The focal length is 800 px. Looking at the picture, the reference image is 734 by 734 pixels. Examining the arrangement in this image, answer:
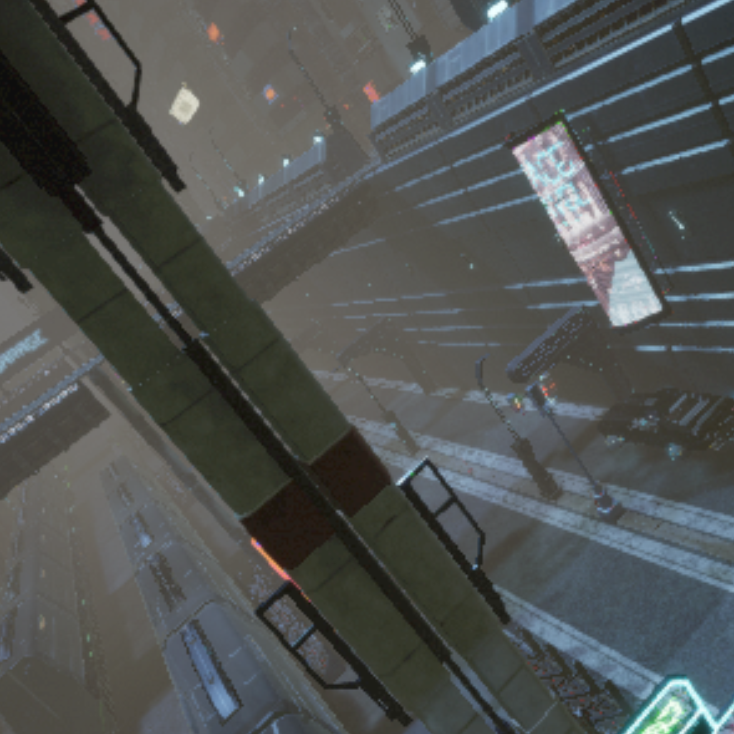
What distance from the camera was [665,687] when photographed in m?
9.11

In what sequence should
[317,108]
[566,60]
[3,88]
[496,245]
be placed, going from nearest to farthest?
[3,88]
[566,60]
[496,245]
[317,108]

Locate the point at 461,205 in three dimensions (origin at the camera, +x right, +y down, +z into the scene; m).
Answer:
(3.62, -5.86, 29.14)

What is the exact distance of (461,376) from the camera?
4117 cm

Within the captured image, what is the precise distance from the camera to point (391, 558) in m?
12.8

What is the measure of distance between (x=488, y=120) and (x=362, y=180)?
10.6 m

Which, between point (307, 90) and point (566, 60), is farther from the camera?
point (307, 90)

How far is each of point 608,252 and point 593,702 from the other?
13.2 m

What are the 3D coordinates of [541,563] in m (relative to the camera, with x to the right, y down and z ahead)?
(5.60, 6.24, 24.40)

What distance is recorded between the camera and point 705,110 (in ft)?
56.8

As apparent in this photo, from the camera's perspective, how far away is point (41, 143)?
1038cm

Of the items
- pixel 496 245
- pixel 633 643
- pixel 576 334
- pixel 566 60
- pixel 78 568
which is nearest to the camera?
pixel 633 643

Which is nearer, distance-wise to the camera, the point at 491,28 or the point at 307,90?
the point at 491,28

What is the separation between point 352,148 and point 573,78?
19.7 meters

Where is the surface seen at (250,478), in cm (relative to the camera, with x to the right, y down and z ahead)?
(-164, 167, 1200)

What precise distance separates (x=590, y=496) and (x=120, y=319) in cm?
1730

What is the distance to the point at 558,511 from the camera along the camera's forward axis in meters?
26.3

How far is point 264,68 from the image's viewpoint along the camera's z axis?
61184mm

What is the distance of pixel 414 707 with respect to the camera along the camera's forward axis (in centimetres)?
1311

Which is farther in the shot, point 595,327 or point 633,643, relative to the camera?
point 595,327

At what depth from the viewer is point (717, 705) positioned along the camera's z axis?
52.5 feet

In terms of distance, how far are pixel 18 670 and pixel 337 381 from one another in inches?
1216

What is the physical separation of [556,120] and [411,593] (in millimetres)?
13608
